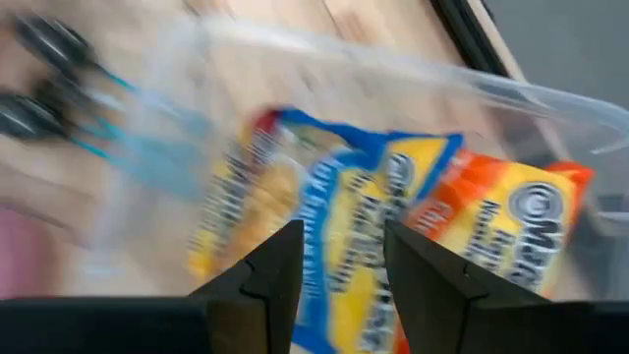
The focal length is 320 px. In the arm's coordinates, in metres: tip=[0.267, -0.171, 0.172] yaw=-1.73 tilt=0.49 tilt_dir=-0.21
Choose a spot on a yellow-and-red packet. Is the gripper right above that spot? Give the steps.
Yellow-and-red packet: at (496, 214)
Going straight down, the gripper lands at: (331, 228)
Offset right in the image ≈ 0.084 m
Offset up in the image ≈ 0.007 m
Image right, in the arm's axes = (cos(yaw), sin(yaw)) = (cos(-1.73), sin(-1.73)) = (-0.159, -0.987)
Image up, in the arm's axes = (-sin(yaw), cos(yaw)) = (0.987, -0.159)
Move = offset right × image right + offset up × image up = 0.084 × (-0.159, -0.987) + 0.007 × (0.987, -0.159) = (-0.006, -0.084) m
Goal = tip + move = (0.267, -0.171) + (-0.006, -0.084) = (0.261, -0.255) m
Length of the move = √((-0.006)² + (-0.084)²) = 0.084 m
Lined up (within 0.02 m)? 0.084 ≥ 0.02, so no
